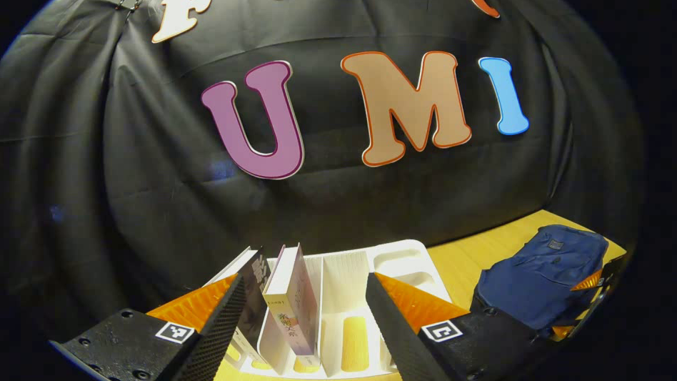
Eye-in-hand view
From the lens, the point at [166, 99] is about 454 mm away.
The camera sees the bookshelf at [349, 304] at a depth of 438 mm.
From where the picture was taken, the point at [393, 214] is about 604 mm away.
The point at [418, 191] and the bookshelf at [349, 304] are 362 mm apart.
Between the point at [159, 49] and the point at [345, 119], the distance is 652 mm.
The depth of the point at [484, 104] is 525 mm.
